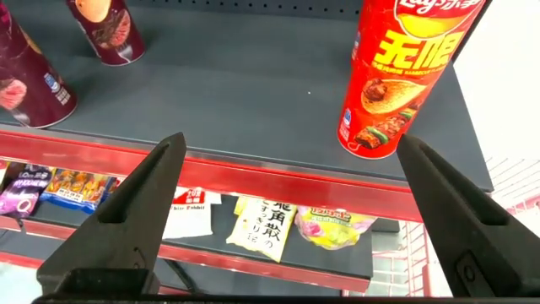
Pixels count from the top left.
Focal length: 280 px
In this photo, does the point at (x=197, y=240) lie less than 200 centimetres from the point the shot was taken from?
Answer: yes
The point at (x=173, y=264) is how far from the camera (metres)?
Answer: 1.005 metres
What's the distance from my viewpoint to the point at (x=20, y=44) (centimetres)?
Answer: 26.2 centimetres
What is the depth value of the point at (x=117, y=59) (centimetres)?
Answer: 38.1 centimetres
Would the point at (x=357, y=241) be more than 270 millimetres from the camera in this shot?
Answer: yes
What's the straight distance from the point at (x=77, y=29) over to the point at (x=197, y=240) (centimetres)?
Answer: 48.3 centimetres
